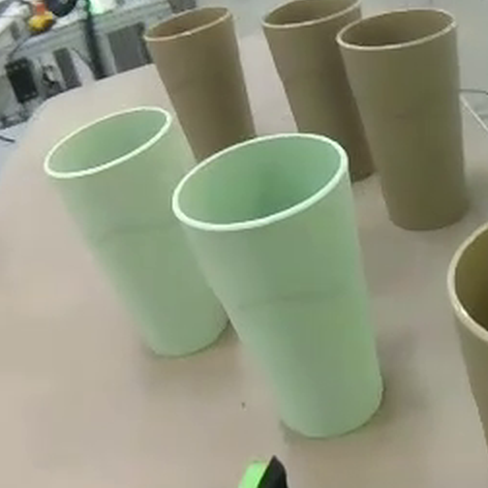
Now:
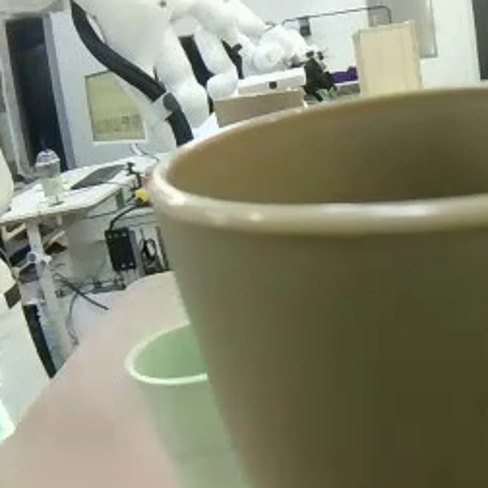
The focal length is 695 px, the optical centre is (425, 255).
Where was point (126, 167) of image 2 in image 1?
out of view
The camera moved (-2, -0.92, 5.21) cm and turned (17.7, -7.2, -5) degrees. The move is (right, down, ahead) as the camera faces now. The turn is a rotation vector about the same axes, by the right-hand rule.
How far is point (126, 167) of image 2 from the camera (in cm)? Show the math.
Same point in image 1: out of view, so can't triangulate
Estimated depth ≈ 296.2 cm
